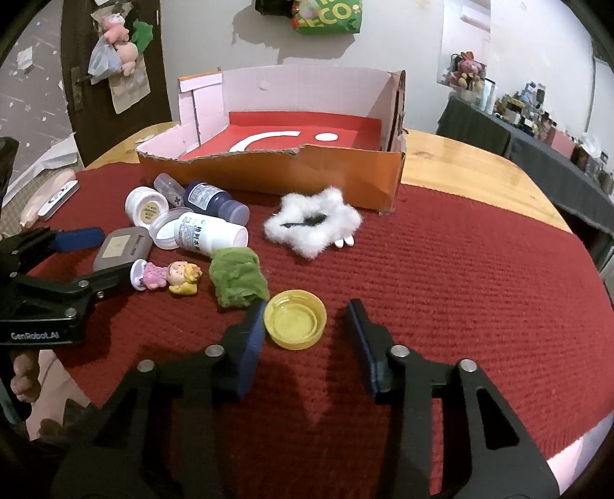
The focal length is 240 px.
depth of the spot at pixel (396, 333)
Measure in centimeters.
~11.5 cm.
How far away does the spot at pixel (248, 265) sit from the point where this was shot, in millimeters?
~121 mm.
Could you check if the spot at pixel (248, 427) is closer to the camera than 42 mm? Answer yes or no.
No.
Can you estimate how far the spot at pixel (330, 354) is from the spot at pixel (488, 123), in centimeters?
~96.8 cm.
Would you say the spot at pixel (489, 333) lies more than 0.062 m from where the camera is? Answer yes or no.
Yes.
